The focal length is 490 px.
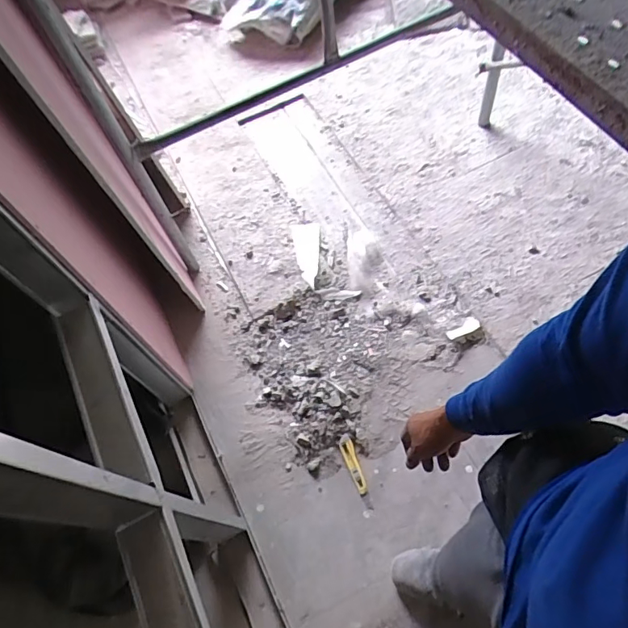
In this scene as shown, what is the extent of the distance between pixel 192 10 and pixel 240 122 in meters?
0.83

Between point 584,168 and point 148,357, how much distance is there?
1563 mm

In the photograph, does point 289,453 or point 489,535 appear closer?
point 489,535

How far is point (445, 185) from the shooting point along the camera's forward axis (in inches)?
67.73

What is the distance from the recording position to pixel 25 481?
45.0 centimetres

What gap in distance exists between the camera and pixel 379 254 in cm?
159.1

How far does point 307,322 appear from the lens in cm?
149.1

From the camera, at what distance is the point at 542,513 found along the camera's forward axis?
0.47 m

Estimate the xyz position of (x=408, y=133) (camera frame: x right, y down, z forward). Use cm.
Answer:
(35.5, -68.1, 185.2)

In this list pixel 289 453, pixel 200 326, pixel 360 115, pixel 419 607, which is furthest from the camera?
pixel 360 115

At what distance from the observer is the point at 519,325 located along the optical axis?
1430 millimetres

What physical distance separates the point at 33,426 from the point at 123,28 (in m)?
1.99

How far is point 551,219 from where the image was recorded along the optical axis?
1.61m

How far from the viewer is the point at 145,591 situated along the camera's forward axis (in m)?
0.68

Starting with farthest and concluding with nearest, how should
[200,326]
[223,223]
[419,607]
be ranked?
[223,223] → [200,326] → [419,607]

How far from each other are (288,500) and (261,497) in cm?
7.2

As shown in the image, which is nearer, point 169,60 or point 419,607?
point 419,607

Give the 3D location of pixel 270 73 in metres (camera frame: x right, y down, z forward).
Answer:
(-0.201, -1.101, 2.242)

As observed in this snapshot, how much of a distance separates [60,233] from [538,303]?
1.30m

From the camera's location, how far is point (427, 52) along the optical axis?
205.6 centimetres

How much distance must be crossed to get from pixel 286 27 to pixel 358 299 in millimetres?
1384

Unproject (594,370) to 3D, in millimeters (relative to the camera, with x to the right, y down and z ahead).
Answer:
(247, 50, 432)

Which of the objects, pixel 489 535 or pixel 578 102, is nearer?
pixel 489 535
